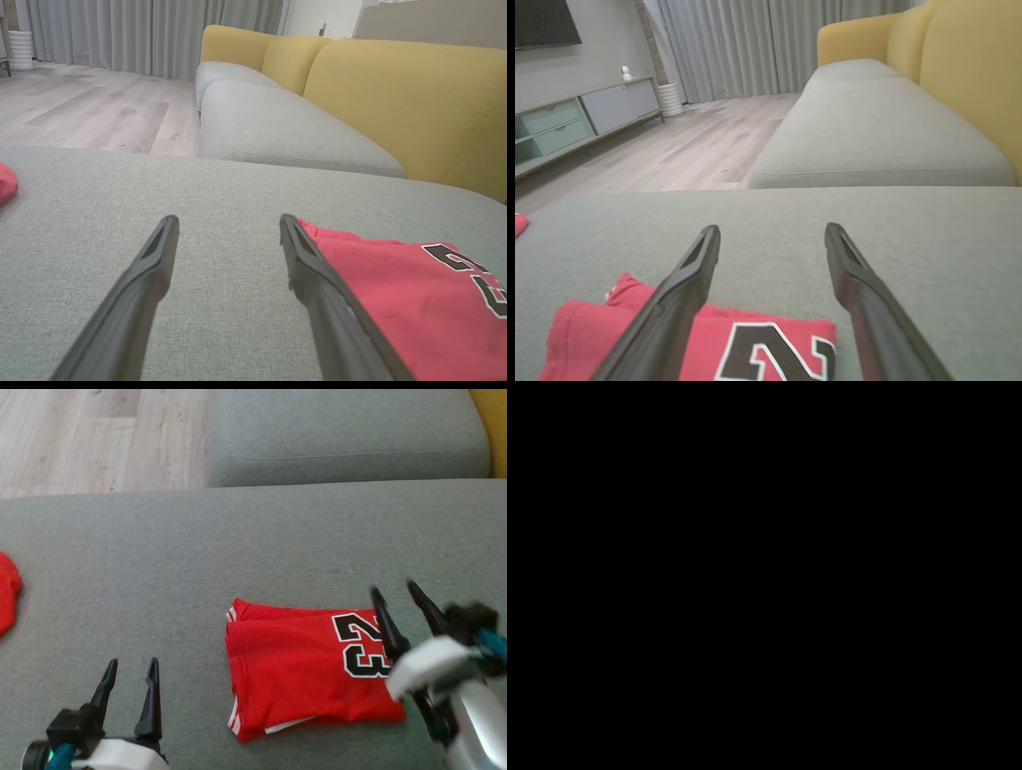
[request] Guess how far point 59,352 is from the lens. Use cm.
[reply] Looks like 15.2 centimetres.
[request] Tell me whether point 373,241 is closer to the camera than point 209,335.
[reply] No.
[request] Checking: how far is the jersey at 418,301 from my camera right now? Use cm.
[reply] 21.0 centimetres, roughly.
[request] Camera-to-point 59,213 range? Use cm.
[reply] Roughly 25.4 centimetres from the viewpoint.
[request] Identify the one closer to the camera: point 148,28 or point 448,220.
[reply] Going with point 448,220.
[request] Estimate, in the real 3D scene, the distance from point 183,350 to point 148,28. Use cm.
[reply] approx 381.6 centimetres
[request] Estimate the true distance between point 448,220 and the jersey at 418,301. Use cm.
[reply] Looks like 27.3 centimetres.
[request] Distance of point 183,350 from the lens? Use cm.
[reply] Approximately 17.3 centimetres.
